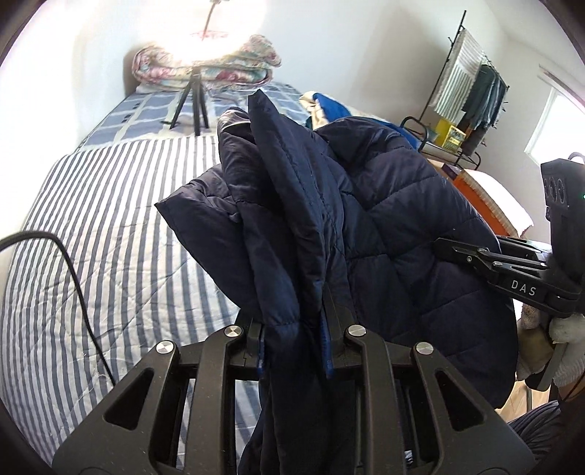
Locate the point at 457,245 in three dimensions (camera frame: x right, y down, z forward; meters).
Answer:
(0.139, 0.012, 0.153)

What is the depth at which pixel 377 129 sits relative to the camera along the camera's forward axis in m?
0.233

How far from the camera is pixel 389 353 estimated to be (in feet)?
0.225

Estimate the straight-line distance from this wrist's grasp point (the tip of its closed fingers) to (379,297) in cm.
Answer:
7.3

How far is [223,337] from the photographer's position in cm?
7.5

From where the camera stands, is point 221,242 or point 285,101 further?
point 285,101

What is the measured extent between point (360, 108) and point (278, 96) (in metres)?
1.078

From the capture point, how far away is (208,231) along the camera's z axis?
92mm

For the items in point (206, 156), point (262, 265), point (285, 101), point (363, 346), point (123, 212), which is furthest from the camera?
point (285, 101)

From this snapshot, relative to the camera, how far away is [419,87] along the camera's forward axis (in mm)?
1684

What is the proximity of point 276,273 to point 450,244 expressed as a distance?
0.511 feet

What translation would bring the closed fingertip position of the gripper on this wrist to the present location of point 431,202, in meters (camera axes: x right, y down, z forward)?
(0.130, -0.062, 0.051)

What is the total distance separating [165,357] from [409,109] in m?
2.576

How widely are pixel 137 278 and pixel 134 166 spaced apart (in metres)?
0.294

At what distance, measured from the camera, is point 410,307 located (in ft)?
0.541

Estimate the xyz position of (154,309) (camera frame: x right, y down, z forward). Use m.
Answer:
(-0.168, 0.095, 0.227)

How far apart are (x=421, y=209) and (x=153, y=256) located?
33.9cm

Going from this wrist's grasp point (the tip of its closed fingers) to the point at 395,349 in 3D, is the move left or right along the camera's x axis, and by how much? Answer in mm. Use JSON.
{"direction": "right", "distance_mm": 39}

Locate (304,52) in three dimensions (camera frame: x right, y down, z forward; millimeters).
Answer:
(86, -1319, 1283)

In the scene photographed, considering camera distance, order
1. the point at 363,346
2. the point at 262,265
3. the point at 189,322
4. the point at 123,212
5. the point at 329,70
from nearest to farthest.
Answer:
the point at 363,346
the point at 262,265
the point at 189,322
the point at 123,212
the point at 329,70

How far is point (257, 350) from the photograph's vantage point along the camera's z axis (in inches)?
2.88

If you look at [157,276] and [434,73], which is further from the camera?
[434,73]

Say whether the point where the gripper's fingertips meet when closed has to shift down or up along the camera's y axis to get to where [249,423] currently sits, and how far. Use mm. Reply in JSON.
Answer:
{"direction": "down", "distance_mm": 175}

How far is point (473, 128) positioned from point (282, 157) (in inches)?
98.93

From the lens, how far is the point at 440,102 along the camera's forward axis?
1450 millimetres

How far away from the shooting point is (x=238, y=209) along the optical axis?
0.101 m

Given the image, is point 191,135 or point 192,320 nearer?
point 192,320
